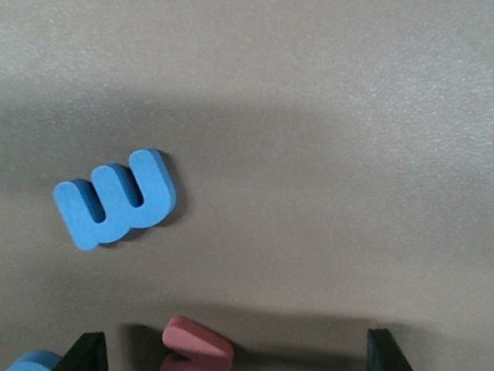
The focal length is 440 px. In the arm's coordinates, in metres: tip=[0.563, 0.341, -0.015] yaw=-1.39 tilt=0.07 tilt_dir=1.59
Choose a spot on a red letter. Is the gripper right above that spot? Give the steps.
Red letter: pixel (194, 370)
Spot straight below the gripper: (237, 336)
Gap right in the picture ≈ -0.013 m
Gap up in the picture ≈ -0.004 m
Picture right, in the arm's axes = (cos(yaw), sin(yaw)) = (cos(-1.39), sin(-1.39)) = (0.180, -0.984)
Picture up, in the arm's axes = (-sin(yaw), cos(yaw)) = (0.984, 0.180)
Move = gap right × picture right + gap up × picture up = -0.013 × (0.180, -0.984) + (-0.004) × (0.984, 0.180) = (-0.006, 0.012) m
Target = tip + move = (0.563, 0.341) + (-0.006, 0.012) = (0.557, 0.353) m
Length of the move = √((-0.006)² + 0.012²) = 0.013 m
Lined up (within 0.02 m)? 0.013 < 0.02, so yes
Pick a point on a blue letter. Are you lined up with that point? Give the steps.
Blue letter: pixel (118, 199)
Spot straight below the gripper: (237, 336)
Gap right in the picture ≈ -0.036 m
Gap up in the picture ≈ 0.055 m
Picture right, in the arm's axes = (cos(yaw), sin(yaw)) = (cos(-1.39), sin(-1.39)) = (0.180, -0.984)
Picture up, in the arm's axes = (-sin(yaw), cos(yaw)) = (0.984, 0.180)
Move = gap right × picture right + gap up × picture up = -0.036 × (0.180, -0.984) + 0.055 × (0.984, 0.180) = (0.048, 0.045) m
Target = tip + move = (0.563, 0.341) + (0.048, 0.045) = (0.611, 0.386) m
Length of the move = √(0.048² + 0.045²) = 0.066 m
Lined up (within 0.02 m)? 0.066 ≥ 0.02, so no
